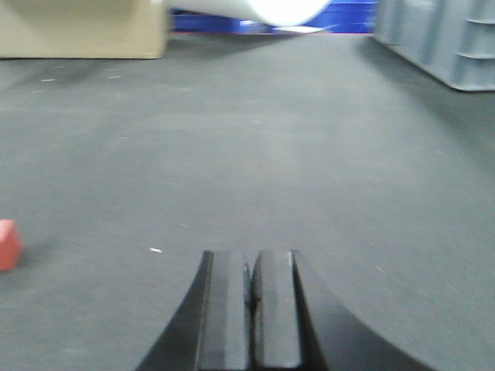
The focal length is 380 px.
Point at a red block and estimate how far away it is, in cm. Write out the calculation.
Location: (8, 244)
Edges: (11, 219), (11, 269)
Size in the image = 269 − 219 = 50 px
Real size ≈ 4.7 cm
Depth = focal length × real size ÷ size in the image = 380 × 4.7 ÷ 50 = 35.7 cm
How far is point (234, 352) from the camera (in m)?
0.071
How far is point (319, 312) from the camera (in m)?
0.079
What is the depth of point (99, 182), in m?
0.489
